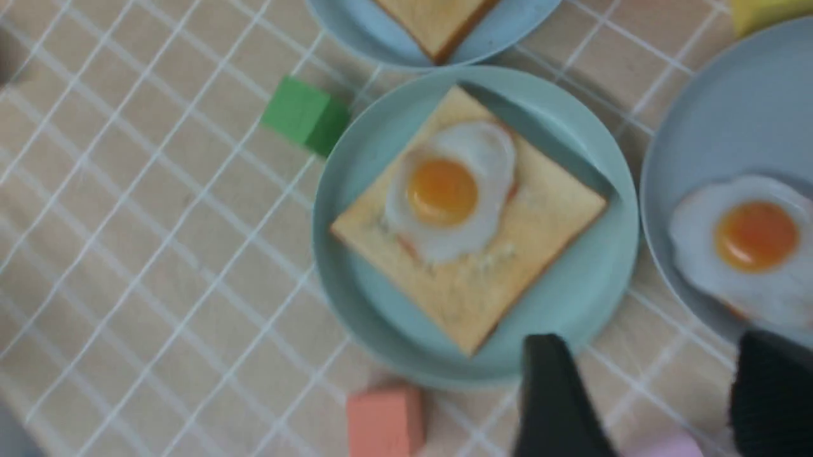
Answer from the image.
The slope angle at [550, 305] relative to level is 2°.
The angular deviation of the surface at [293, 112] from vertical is 89°.
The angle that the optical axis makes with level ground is 73°.
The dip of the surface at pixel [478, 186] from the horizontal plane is 7°.
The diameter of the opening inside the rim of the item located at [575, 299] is 177 millimetres.
